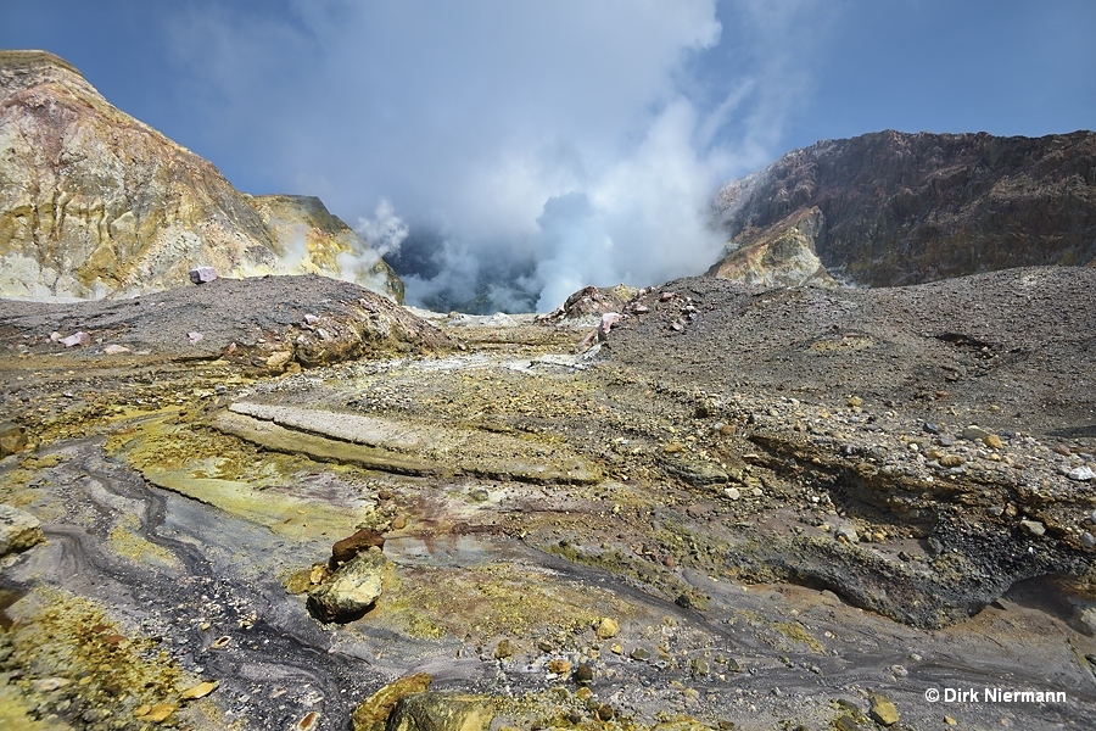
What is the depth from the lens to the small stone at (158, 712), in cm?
271.7
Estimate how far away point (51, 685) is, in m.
2.88
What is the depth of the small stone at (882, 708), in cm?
289.3
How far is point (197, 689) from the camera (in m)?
2.90
